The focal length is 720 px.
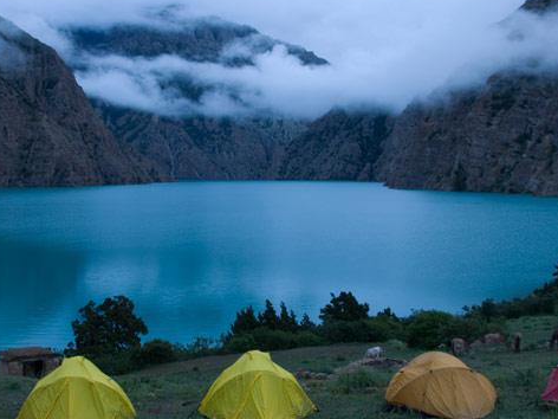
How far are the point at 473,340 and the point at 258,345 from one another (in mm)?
9152

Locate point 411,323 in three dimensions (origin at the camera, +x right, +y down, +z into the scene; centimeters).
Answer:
(579, 499, 3176)

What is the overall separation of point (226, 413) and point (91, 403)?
298 centimetres

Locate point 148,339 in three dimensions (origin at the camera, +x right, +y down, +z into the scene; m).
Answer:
(-7.10, 7.03, 38.74)

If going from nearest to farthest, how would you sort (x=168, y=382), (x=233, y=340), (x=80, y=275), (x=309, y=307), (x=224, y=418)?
(x=224, y=418) < (x=168, y=382) < (x=233, y=340) < (x=309, y=307) < (x=80, y=275)

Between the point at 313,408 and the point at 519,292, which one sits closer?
the point at 313,408

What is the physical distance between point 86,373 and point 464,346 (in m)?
16.2

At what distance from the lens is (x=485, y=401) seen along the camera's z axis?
15.9 metres

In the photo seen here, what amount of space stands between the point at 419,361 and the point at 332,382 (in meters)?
5.10

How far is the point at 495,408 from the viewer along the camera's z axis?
641 inches

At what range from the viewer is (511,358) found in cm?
2482

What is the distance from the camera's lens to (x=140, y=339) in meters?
35.4

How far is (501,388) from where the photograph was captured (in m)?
18.6

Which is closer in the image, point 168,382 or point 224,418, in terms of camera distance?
point 224,418

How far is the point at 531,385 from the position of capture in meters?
18.7

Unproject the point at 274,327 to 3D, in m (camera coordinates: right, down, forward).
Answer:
(-0.22, 5.85, 35.80)

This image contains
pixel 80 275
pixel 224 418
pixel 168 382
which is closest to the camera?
pixel 224 418

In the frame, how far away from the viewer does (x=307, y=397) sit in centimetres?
1762

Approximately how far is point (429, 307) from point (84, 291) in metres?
23.9

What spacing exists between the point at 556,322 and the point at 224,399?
23040 millimetres

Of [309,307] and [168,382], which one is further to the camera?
[309,307]

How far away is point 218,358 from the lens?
1189 inches

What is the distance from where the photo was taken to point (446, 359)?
16429 mm
